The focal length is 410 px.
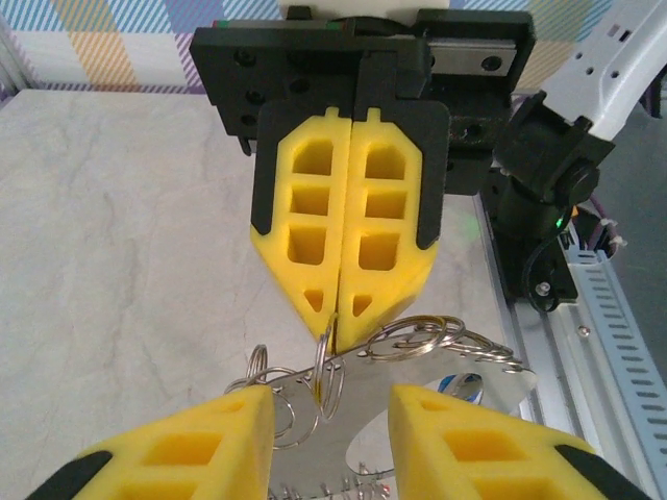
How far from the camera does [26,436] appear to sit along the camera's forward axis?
32.9cm

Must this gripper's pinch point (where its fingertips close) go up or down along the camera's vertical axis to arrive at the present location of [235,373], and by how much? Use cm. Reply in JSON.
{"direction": "down", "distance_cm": 7.3}

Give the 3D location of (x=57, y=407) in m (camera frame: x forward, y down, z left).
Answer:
(0.343, 0.133, 0.229)

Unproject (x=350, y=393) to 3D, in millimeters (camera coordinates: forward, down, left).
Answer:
(114, 40, -6)

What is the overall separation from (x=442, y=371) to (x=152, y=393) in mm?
311

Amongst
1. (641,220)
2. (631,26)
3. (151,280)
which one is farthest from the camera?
(641,220)

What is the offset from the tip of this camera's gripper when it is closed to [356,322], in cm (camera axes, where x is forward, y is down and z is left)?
(1.3, -1.7, -0.7)

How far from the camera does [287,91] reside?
119 millimetres

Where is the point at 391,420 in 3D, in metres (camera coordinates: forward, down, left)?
(0.091, 0.038, -0.014)

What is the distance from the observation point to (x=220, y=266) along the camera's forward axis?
437 mm

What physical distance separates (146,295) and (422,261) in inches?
14.77

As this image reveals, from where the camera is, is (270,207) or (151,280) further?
(151,280)

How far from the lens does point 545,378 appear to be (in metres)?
0.36

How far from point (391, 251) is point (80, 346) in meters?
0.38

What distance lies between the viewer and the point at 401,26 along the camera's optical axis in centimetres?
12.7

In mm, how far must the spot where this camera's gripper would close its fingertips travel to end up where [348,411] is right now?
28

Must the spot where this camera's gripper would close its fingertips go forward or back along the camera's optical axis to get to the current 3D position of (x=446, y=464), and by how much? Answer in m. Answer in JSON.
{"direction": "back", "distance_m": 0.034}

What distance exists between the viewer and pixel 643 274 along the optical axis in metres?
0.42

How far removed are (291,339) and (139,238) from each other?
0.22 m

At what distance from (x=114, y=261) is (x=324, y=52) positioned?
0.41m

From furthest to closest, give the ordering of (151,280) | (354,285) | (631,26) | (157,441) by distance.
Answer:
(151,280) → (631,26) → (354,285) → (157,441)

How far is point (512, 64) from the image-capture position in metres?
0.12

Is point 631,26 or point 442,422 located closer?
point 442,422

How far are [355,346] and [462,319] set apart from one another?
0.31m

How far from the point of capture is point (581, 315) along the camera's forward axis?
1.296 feet

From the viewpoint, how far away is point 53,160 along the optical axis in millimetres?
554

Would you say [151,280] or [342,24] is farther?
[151,280]
